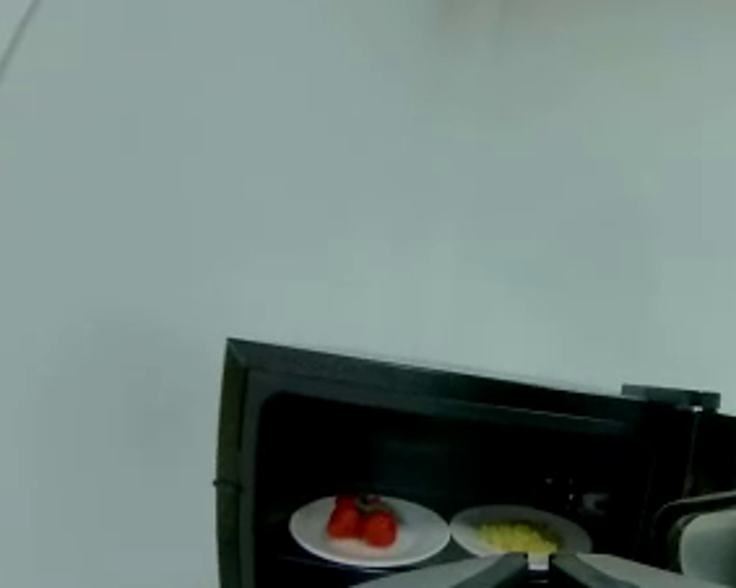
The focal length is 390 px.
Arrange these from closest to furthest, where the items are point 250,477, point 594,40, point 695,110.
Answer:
point 250,477
point 695,110
point 594,40

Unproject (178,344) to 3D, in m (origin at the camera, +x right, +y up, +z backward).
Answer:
(-0.325, -0.076, -0.701)

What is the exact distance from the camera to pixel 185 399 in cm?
69.6

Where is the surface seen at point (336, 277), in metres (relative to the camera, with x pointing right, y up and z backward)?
(-0.072, 0.039, -0.959)

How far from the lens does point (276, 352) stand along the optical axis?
321mm

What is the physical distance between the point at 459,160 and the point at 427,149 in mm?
101

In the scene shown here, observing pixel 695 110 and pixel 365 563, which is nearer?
pixel 365 563

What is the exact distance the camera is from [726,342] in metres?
0.612

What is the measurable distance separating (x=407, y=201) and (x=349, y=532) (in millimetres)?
932

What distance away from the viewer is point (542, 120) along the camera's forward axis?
3.137 ft

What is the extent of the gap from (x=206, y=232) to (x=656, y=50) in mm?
1146

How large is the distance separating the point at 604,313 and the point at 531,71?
2.367 ft

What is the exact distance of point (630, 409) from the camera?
0.817 feet

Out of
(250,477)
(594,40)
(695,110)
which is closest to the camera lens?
(250,477)

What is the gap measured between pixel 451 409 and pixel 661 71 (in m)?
1.083

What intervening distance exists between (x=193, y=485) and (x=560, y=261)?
0.898 m

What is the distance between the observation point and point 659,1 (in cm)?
81.7

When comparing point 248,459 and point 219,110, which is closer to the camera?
point 248,459

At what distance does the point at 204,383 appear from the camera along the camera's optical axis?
72.3cm

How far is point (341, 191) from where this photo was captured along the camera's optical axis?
0.983 metres

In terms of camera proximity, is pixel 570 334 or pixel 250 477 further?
pixel 570 334

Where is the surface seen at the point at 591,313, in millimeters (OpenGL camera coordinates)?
(512, -34, -816)

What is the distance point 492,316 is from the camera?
0.958 m
